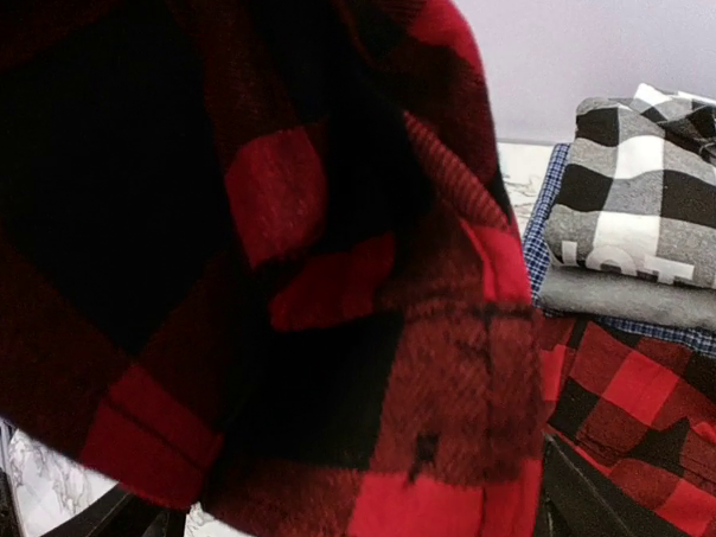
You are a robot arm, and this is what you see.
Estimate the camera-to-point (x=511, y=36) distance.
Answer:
14.6 inches
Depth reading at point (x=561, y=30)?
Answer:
13.0 inches
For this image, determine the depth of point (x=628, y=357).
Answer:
8.5 inches
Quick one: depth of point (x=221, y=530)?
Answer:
9.7 inches
